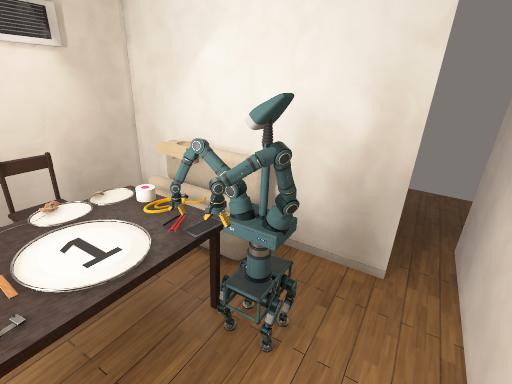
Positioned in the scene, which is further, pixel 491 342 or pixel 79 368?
pixel 79 368

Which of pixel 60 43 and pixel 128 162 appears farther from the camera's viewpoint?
pixel 128 162

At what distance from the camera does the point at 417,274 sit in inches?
111.57

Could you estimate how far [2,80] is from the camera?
2643mm

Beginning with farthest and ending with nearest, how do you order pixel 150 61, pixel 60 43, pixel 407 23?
pixel 150 61 → pixel 60 43 → pixel 407 23

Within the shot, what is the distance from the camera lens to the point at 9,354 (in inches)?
40.76

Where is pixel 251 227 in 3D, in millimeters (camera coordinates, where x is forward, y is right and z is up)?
(1675, -27, -210)

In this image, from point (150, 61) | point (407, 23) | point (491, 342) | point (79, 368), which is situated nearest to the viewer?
point (491, 342)

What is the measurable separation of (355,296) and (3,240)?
8.560 feet

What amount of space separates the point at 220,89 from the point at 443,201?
4018 millimetres

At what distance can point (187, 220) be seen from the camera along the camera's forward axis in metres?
2.04

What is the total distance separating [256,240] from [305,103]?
152.9cm

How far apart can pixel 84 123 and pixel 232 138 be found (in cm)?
180.1

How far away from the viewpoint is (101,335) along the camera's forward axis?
201.9cm

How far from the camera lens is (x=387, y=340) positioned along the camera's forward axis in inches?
82.37

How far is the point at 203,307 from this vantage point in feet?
7.56

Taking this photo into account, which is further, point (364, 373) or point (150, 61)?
point (150, 61)

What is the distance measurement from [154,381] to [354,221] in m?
2.05

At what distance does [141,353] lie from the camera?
75.01 inches

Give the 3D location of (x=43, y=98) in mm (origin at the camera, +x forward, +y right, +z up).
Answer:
(2953, -2220, 977)

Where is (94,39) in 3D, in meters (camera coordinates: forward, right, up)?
(3.243, -1.853, 1.750)

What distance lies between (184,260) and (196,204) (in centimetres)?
57.9

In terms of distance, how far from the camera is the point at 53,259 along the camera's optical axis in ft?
5.04
